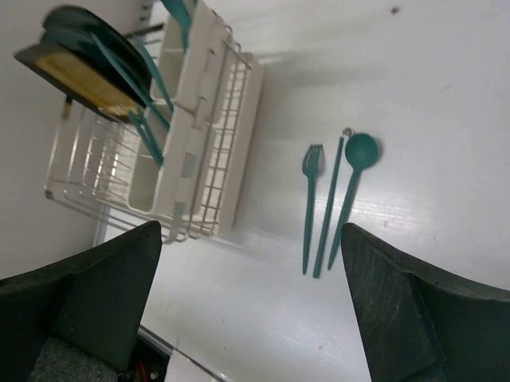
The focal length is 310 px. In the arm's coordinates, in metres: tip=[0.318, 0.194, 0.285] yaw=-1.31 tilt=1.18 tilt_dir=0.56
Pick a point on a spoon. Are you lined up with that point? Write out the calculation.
Spoon: at (362, 153)
Where the gripper would land, going straight down: (395, 245)
Error right in the picture ≈ -0.027 m
Error up in the picture ≈ 0.113 m
Picture right, in the arm's axes = (cos(yaw), sin(yaw)) = (cos(-1.31), sin(-1.31)) = (0.258, -0.966)
Picture up, in the arm's axes = (-sin(yaw), cos(yaw)) = (0.966, 0.258)
Move = error right · picture right + error up · picture up = -0.027 · (0.258, -0.966) + 0.113 · (0.966, 0.258) = (0.102, 0.055) m
New position = tip + move = (0.318, 0.194) + (0.102, 0.055) = (0.420, 0.249) m
Distance to move = √(0.102² + 0.055²) = 0.116 m
Lined up (within 0.02 m)? 0.116 ≥ 0.02, so no
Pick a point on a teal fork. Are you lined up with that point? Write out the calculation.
Teal fork: at (312, 162)
Where the gripper would land, going straight down: (395, 245)
Error right in the picture ≈ -0.095 m
Error up in the picture ≈ 0.112 m
Picture right, in the arm's axes = (cos(yaw), sin(yaw)) = (cos(-1.31), sin(-1.31)) = (0.258, -0.966)
Picture up, in the arm's axes = (-sin(yaw), cos(yaw)) = (0.966, 0.258)
Move = error right · picture right + error up · picture up = -0.095 · (0.258, -0.966) + 0.112 · (0.966, 0.258) = (0.084, 0.121) m
New position = tip + move = (0.318, 0.194) + (0.084, 0.121) = (0.402, 0.315) m
Distance to move = √(0.084² + 0.121²) = 0.147 m
Lined up (within 0.02 m)? 0.147 ≥ 0.02, so no
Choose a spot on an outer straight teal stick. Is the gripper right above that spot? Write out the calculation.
Outer straight teal stick: at (327, 220)
Where the gripper would land, going straight down: (395, 245)
Error right in the picture ≈ -0.081 m
Error up in the picture ≈ 0.033 m
Picture right, in the arm's axes = (cos(yaw), sin(yaw)) = (cos(-1.31), sin(-1.31)) = (0.258, -0.966)
Picture up, in the arm's axes = (-sin(yaw), cos(yaw)) = (0.966, 0.258)
Move = error right · picture right + error up · picture up = -0.081 · (0.258, -0.966) + 0.033 · (0.966, 0.258) = (0.011, 0.087) m
New position = tip + move = (0.318, 0.194) + (0.011, 0.087) = (0.329, 0.281) m
Distance to move = √(0.011² + 0.087²) = 0.088 m
Lined up (within 0.02 m)? 0.088 ≥ 0.02, so no
